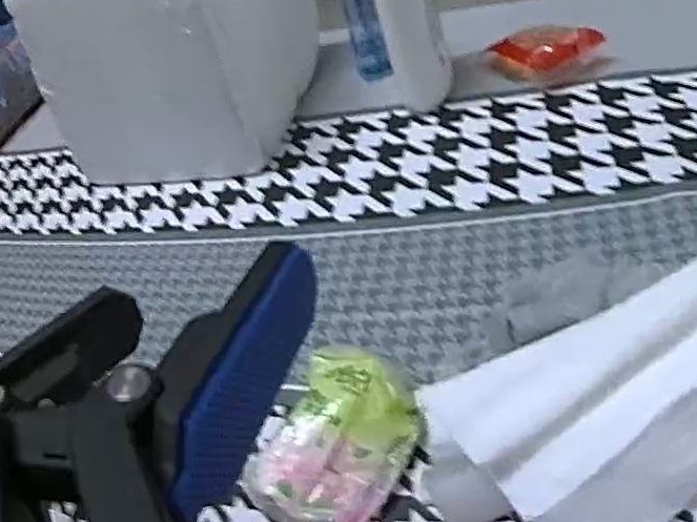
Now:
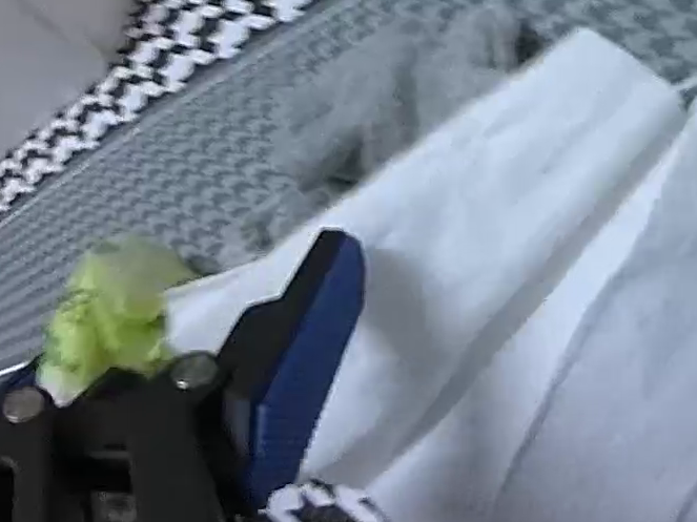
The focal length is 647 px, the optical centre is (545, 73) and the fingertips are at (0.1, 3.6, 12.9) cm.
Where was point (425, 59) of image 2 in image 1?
[618, 289]
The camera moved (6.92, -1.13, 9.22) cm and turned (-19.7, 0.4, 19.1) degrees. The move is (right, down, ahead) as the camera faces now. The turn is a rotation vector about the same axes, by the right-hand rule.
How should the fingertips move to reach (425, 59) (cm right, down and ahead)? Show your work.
In image 1: (618, 289)
Lens distortion: small
With the camera's turn undone = (618, 289) rotated by (19.7, -0.4, -19.1) degrees = (638, 30)
Disparity in x = 638 − 425 = 213 px
Pixels from centre = 638 − 545 = 93 px
Depth = (focal length × move right − pixels from centre × move ahead) / disparity = (647 × 6.92 − 93 × 9.22) / 213 = (4477.24 − 857.46) / 213 = 3619.78 / 213 = 17.0 cm
Right of the camera = (x − centre x) × depth / focal length = (425 − 545) × 17.0 / 647 = -3.2 cm
Down from the camera = (y − centre y) × depth / focal length = (59 − 73) × 17.0 / 647 = -0.4 cm
From the fingertips = (right, down, depth) − fingertips = (-3.2, -0.4, 17.0) − (0.1, 3.6, 12.9) = (-3.3, -4.0, 4.1) cm
Is that point where the fingertips would close? no
